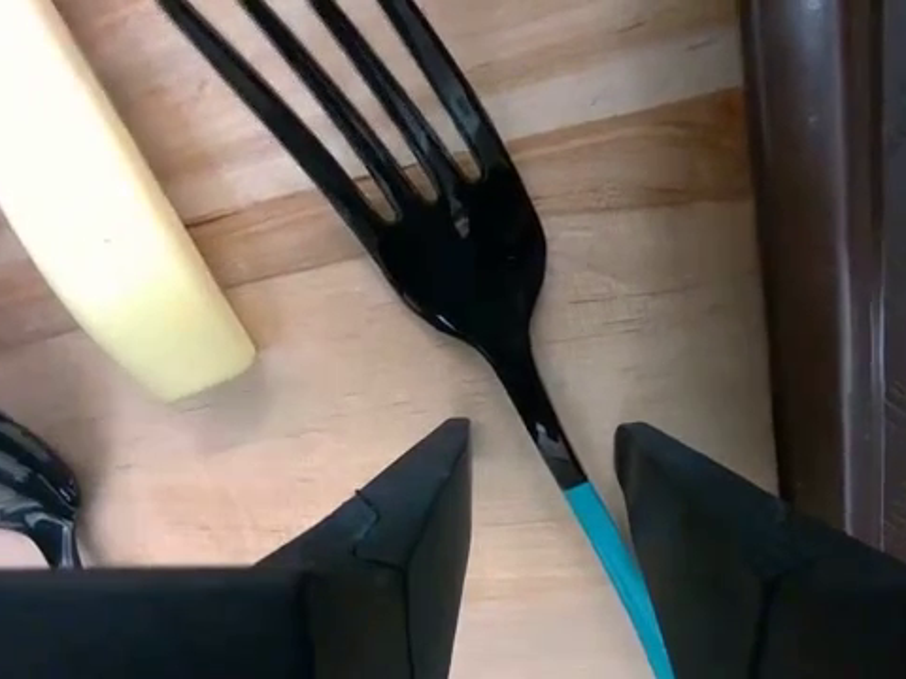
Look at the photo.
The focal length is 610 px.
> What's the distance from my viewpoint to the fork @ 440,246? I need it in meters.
Approx. 0.091 metres.
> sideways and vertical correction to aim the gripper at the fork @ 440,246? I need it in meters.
0.019 metres left; 0.038 metres up.
